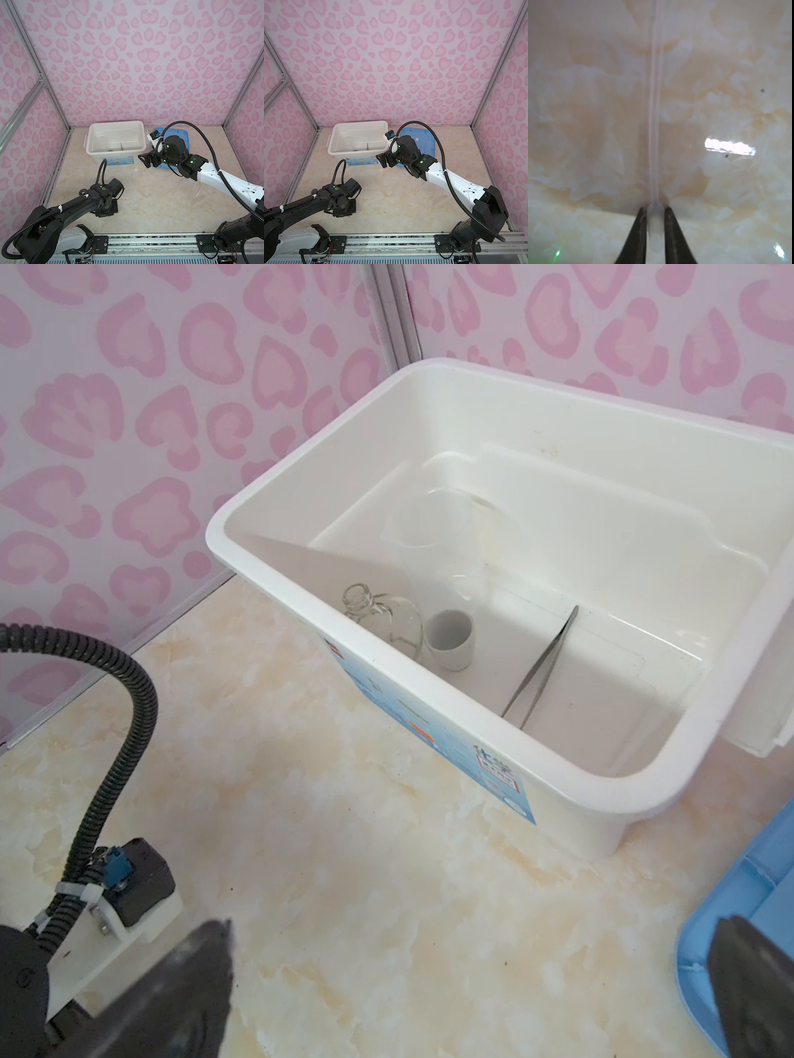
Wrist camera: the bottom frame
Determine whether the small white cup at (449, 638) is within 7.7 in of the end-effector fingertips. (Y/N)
N
